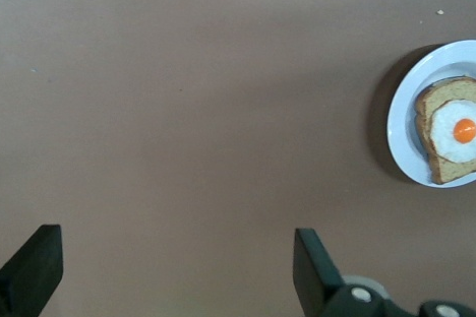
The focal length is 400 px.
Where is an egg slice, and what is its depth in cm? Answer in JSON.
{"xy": [461, 124], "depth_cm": 55.1}
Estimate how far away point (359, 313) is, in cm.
9.8
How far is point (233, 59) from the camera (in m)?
0.533
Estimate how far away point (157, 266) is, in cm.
59.3
